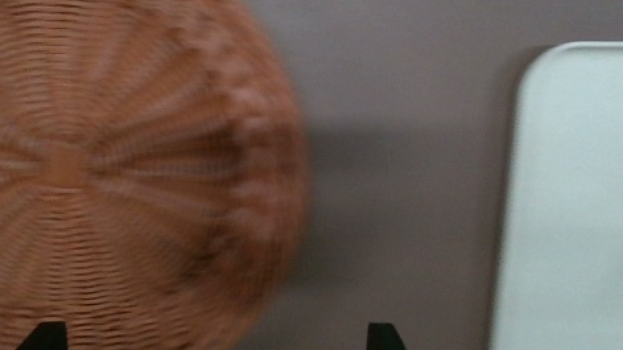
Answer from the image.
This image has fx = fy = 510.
up or down in the picture so the gripper points at the basket located at (60,148)
Move up in the image.
What distance is the tray located at (599,241) from the robot's fingertips?
I estimate 12.4 inches.
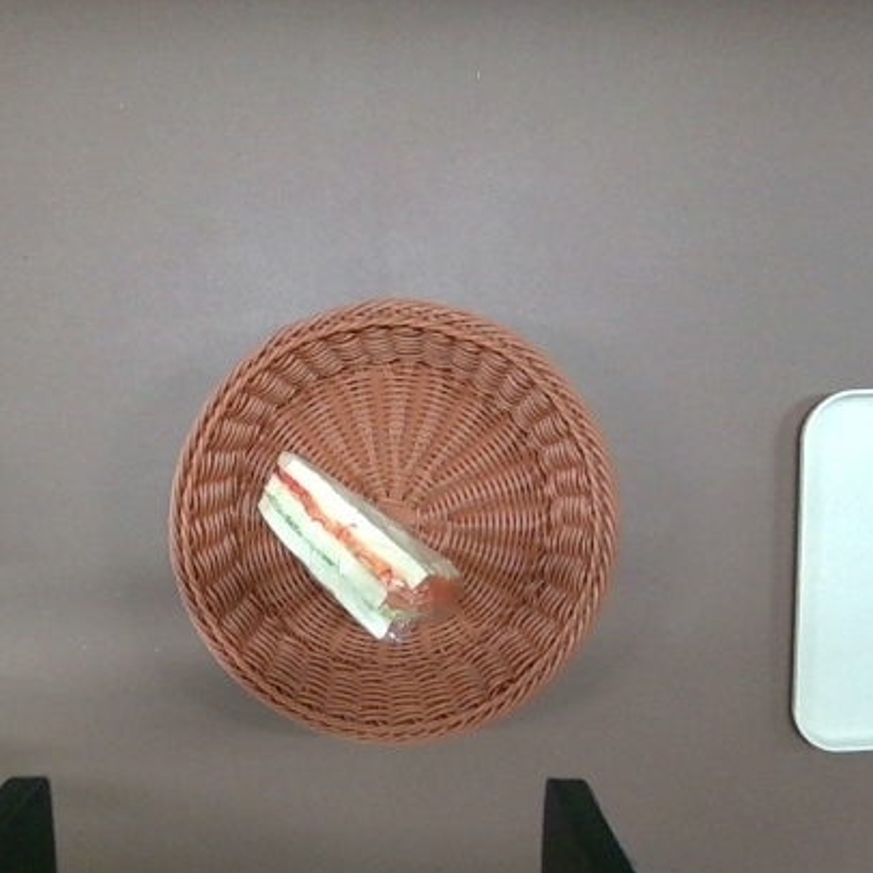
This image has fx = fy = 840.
up or down in the picture so the gripper points at the round reddish-brown basket located at (532,426)
Move up in the image.
What distance is the sandwich located at (358,551) from the robot's fingertips?
I estimate 13.4 inches.
